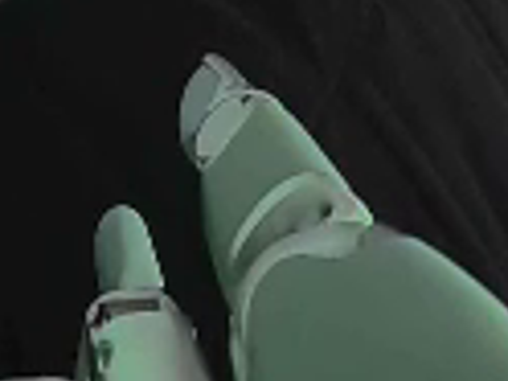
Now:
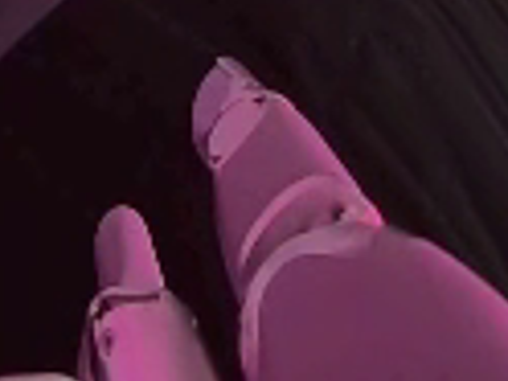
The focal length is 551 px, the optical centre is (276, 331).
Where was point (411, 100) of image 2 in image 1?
[422, 71]
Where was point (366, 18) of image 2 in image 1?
out of view
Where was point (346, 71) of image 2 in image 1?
[358, 37]
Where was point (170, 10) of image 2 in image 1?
out of view
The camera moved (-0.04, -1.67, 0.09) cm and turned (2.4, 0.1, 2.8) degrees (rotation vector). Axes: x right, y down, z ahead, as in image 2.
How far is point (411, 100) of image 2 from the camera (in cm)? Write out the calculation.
In image 1: (422, 71)
Lens distortion: too large to triangulate
Estimated depth ≈ 117.9 cm
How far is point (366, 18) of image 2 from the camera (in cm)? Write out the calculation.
In image 1: out of view, so can't triangulate
Estimated depth ≈ 120.1 cm
